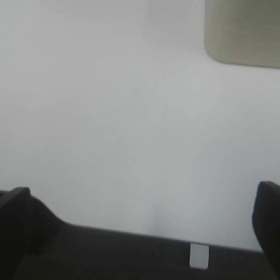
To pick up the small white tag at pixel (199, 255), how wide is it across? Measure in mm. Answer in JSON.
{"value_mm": 19}

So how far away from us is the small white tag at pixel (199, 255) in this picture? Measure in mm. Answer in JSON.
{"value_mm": 298}

